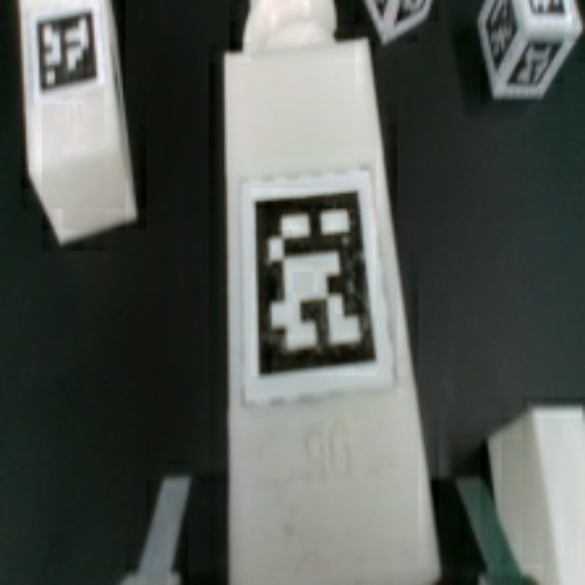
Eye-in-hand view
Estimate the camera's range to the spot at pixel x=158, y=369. Roughly 16.1 centimeters.
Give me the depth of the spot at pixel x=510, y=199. Roughly 21.1 centimeters.
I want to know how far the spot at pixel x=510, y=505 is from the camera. Roughly 16.2 centimeters.
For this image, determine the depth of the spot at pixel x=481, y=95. Roughly 22.5 centimeters.
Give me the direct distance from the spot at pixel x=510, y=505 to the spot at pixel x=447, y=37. Roughly 14.4 centimeters.
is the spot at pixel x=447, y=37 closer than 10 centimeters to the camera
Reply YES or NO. NO.
